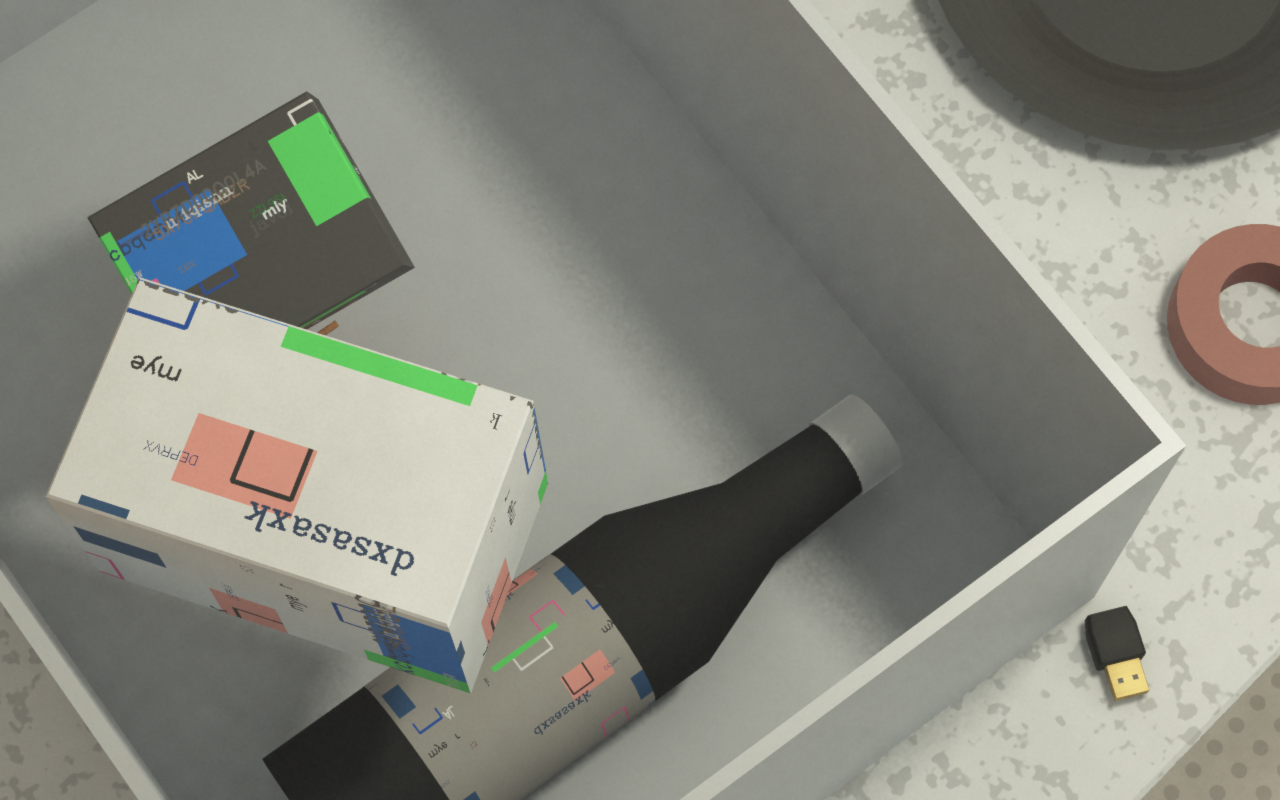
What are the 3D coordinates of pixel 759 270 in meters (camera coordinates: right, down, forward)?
(0.043, -0.046, 1.022)

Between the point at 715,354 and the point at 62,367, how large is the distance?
23.1cm

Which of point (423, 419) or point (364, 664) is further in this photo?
point (364, 664)

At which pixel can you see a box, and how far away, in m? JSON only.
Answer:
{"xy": [260, 222], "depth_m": 0.896}

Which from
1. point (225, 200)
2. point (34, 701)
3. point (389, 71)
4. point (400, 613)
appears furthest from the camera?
point (389, 71)

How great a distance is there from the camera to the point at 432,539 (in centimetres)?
79.6

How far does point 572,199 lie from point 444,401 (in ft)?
0.771

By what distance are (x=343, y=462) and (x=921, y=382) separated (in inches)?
10.26

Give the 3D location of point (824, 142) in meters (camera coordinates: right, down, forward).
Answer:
(0.060, -0.083, 0.924)

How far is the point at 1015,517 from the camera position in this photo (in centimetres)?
99.1

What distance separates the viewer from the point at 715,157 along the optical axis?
3.400 ft

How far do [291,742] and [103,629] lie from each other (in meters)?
0.097

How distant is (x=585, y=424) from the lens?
1.003 metres

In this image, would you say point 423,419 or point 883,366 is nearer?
point 423,419

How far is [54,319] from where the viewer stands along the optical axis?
1.014 m

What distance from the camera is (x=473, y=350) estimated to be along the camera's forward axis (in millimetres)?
1012

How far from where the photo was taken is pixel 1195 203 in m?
1.035

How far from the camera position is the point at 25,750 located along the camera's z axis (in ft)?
3.173
